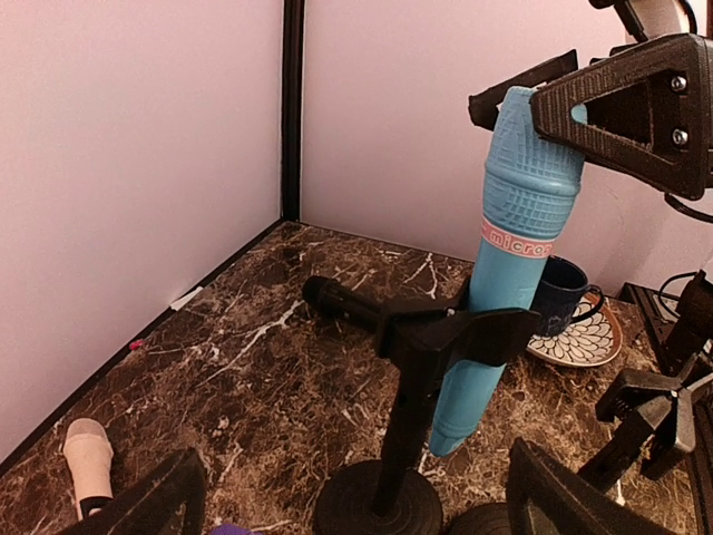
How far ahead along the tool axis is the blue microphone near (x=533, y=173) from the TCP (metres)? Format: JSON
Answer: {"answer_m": 0.075}
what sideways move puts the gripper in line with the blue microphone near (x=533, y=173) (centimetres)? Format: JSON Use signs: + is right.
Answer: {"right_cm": 6.9}
